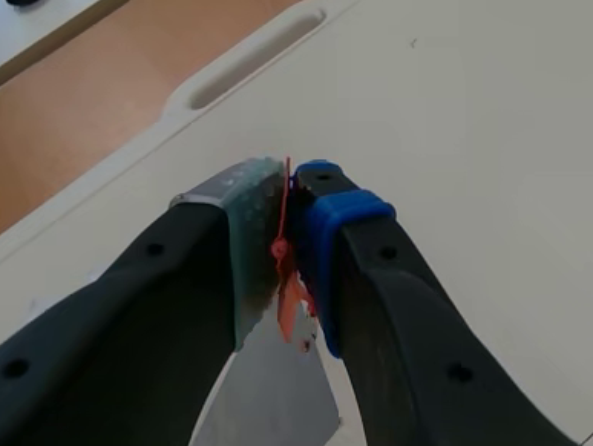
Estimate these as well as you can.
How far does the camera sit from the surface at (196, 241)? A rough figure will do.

9 cm

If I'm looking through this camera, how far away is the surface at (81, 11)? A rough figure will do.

81 cm

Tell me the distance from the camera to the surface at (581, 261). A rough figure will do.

25 cm

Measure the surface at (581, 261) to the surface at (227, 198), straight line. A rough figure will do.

19 cm

